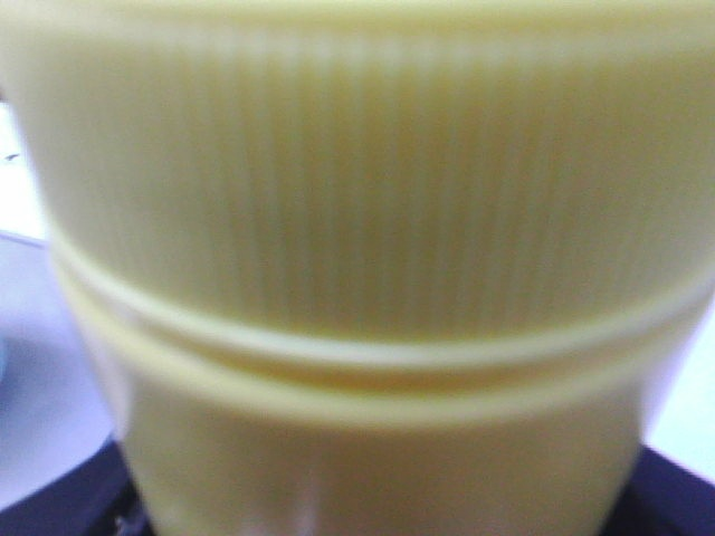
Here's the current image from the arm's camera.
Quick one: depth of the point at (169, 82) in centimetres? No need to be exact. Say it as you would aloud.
six centimetres
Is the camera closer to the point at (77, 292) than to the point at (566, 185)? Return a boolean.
false
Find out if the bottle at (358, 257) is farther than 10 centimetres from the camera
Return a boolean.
false
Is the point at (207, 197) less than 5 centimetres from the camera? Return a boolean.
false
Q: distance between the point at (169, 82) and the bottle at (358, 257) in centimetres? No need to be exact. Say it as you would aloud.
three centimetres
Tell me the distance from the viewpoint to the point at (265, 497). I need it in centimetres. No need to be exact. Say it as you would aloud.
seven centimetres
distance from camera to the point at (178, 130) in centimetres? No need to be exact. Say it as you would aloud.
six centimetres
